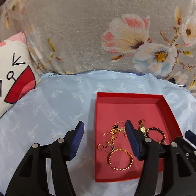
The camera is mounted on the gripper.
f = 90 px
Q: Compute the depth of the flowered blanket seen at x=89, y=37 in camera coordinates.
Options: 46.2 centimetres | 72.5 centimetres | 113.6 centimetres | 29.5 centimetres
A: 29.5 centimetres
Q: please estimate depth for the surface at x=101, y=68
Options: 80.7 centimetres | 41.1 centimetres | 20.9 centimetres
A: 41.1 centimetres
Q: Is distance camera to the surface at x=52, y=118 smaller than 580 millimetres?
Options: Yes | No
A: Yes
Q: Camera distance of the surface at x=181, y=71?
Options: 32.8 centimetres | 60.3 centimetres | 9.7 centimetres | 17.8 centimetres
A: 32.8 centimetres
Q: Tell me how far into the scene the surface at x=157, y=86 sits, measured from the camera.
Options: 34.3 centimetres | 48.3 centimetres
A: 34.3 centimetres
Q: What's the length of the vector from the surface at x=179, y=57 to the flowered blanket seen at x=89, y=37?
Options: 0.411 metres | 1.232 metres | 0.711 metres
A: 0.411 metres
